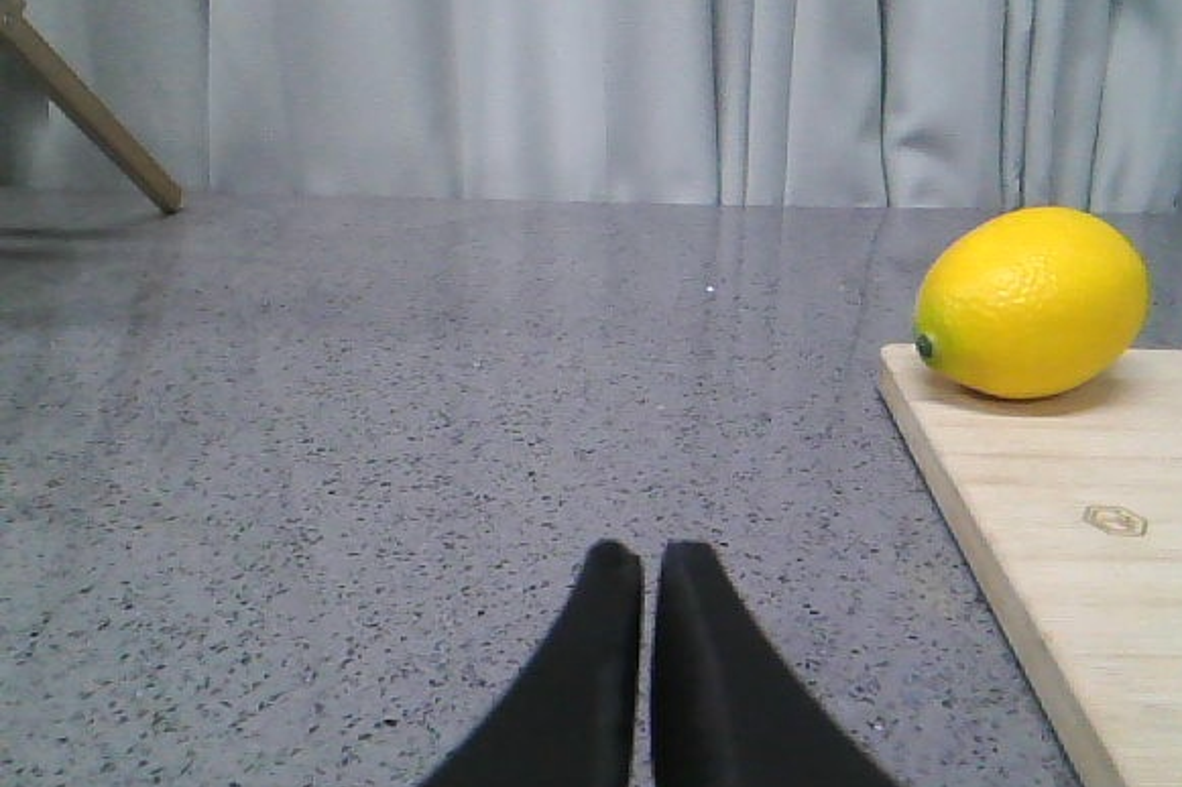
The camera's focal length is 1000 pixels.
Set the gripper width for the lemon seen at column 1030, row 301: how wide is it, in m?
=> 0.081 metres
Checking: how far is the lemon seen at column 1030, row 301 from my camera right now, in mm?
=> 337 millimetres
